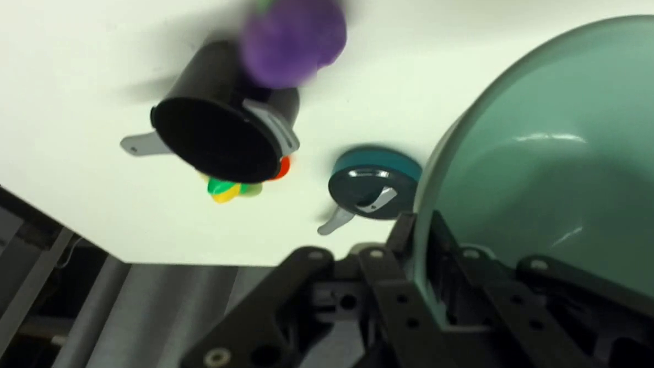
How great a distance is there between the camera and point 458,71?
350 mm

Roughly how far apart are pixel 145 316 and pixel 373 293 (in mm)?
1288

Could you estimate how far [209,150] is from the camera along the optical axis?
1.255ft

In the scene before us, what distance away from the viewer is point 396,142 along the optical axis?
445 millimetres

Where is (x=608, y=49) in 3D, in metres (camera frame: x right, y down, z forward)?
(0.102, -0.049, 0.145)

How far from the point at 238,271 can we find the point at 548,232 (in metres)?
1.04

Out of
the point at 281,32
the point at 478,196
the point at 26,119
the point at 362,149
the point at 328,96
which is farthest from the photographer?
the point at 26,119

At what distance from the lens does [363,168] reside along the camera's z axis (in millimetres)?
454

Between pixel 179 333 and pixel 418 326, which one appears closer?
pixel 418 326

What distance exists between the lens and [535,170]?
0.19m

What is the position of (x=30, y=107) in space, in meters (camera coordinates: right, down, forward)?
(-0.363, -0.094, 0.505)

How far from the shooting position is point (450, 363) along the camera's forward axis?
7.3 centimetres

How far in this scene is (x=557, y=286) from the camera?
0.11 meters

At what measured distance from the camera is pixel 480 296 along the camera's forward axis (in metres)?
0.10

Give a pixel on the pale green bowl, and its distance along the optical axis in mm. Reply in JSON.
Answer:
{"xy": [577, 147], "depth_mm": 185}

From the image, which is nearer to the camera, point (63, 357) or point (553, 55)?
point (553, 55)

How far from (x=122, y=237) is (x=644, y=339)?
909 millimetres

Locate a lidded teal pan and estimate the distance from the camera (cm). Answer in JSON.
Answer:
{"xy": [374, 183], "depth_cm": 46.9}

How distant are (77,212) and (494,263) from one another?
32.83 inches
